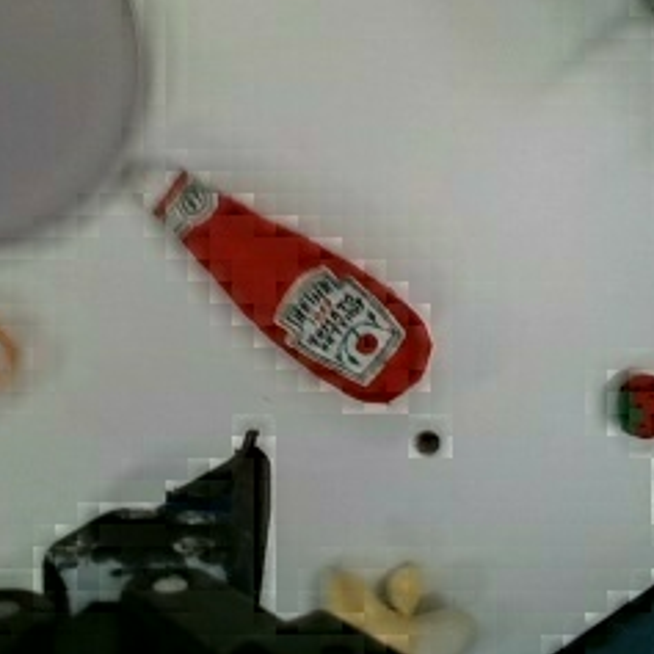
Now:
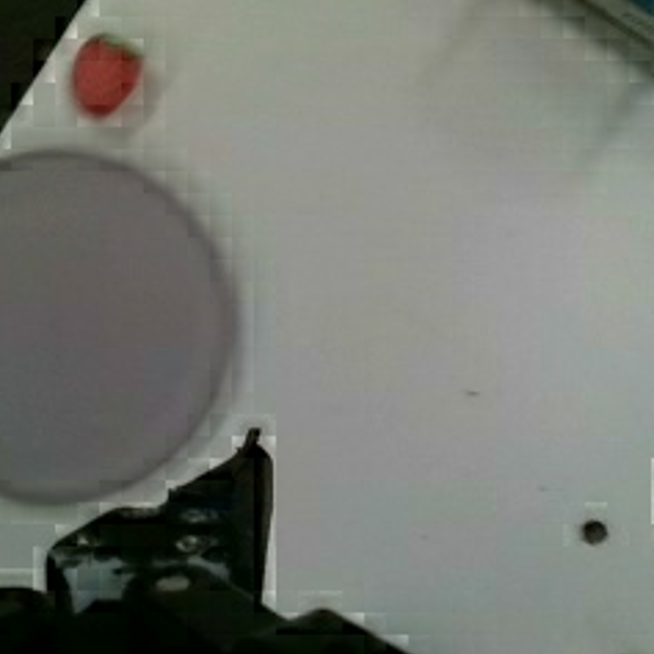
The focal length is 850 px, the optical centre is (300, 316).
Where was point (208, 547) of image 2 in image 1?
on the gripper
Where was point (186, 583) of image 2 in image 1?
on the gripper
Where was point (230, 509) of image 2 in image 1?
on the gripper
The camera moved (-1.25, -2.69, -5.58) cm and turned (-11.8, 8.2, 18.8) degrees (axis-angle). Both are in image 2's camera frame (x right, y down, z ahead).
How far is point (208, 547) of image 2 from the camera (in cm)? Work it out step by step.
Same point in image 1: it moves with the camera, so can't triangulate
Estimated depth ≈ 11.5 cm
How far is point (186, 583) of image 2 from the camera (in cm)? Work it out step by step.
Same point in image 1: it moves with the camera, so can't triangulate
Estimated depth ≈ 10.2 cm
